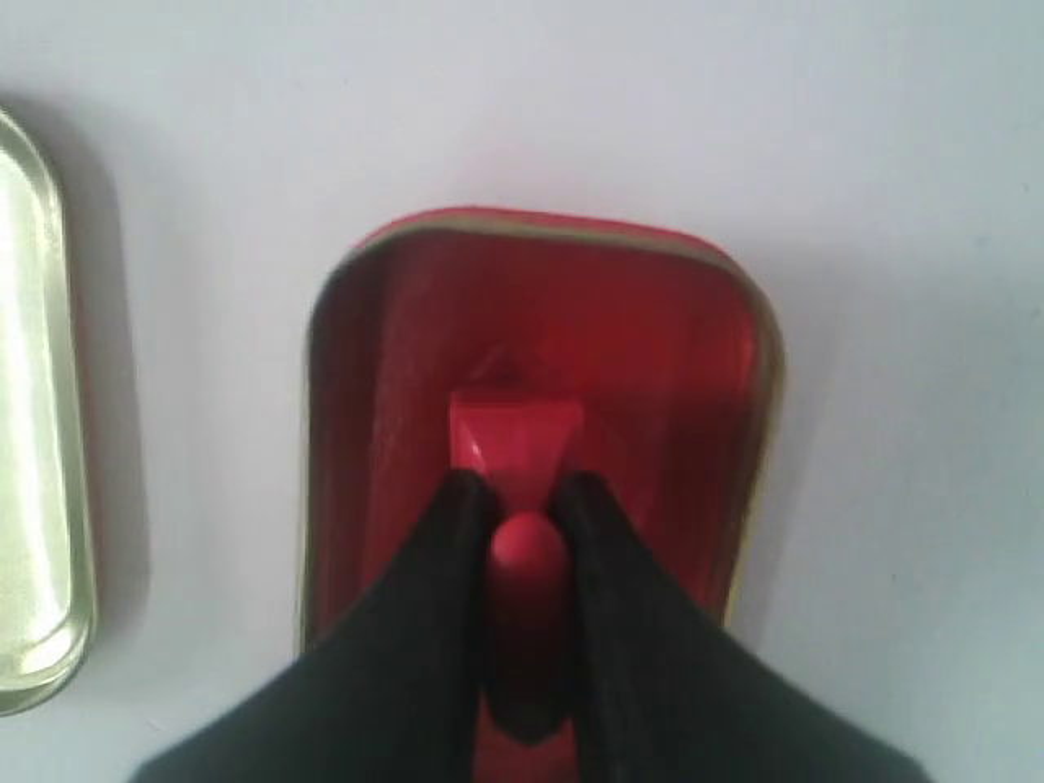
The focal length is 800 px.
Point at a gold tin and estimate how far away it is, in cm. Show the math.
Pixel: (49, 596)
Opposite edges: (48, 165), (48, 697)
Span in the image = 697 - 165 = 532 px
Physical span ≈ 11.7 cm
Depth = focal length * physical span / span in the image = 800 * 11.7 / 532 = 17.6 cm
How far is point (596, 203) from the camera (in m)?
0.17
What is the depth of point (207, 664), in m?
0.18
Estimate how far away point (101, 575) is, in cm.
18.2
